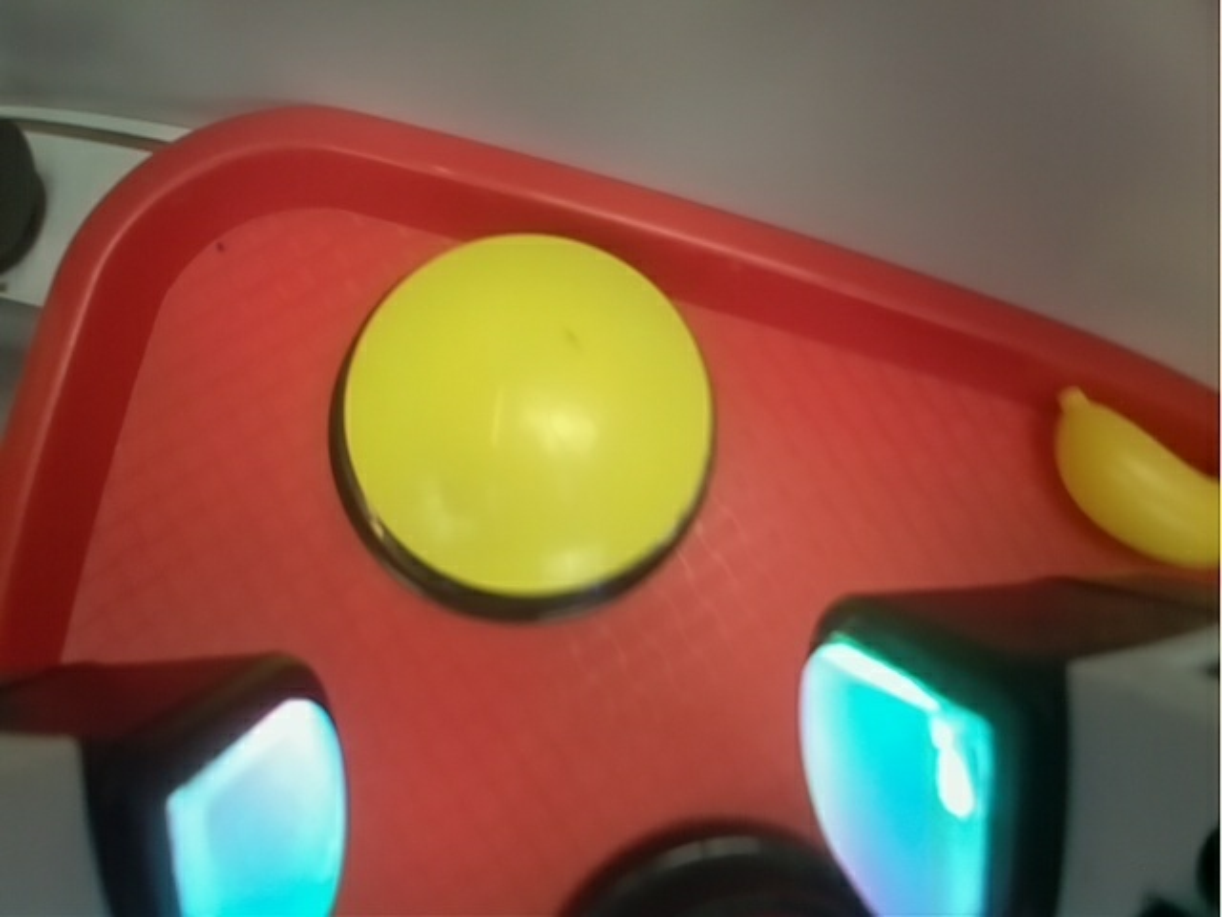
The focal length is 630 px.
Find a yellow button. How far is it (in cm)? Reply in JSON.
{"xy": [526, 409], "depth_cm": 11.4}
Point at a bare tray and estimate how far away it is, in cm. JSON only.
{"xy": [115, 440], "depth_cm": 14.0}
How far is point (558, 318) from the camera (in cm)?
11.7
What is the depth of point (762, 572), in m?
0.155
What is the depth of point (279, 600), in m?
0.141
